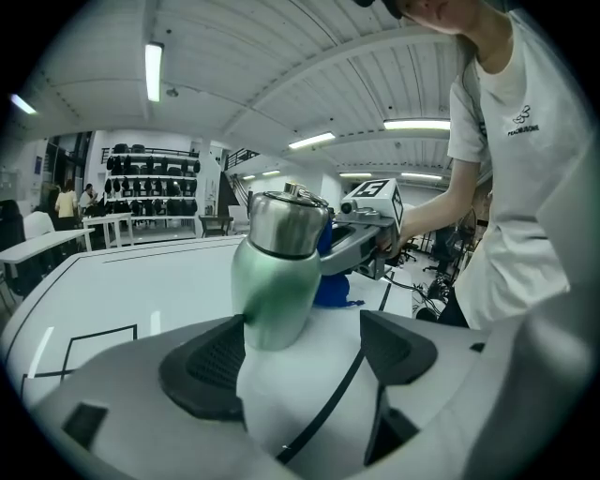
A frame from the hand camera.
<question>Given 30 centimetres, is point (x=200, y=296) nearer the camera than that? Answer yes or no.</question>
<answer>Yes</answer>
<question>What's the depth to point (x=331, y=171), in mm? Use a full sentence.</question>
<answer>The camera is separated from point (x=331, y=171) by 4521 millimetres.</answer>
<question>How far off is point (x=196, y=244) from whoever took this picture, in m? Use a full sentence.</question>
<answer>From the lens, point (x=196, y=244) is about 0.355 metres away.</answer>
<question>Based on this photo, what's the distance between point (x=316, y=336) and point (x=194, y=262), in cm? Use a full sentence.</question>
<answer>Point (x=194, y=262) lies at a distance from point (x=316, y=336) of about 27.8 centimetres.</answer>
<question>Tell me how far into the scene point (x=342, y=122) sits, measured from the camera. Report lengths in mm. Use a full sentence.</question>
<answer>From where the picture was taken, point (x=342, y=122) is about 2250 millimetres away.</answer>
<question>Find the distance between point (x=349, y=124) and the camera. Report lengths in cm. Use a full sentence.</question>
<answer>The depth of point (x=349, y=124) is 227.7 centimetres.</answer>
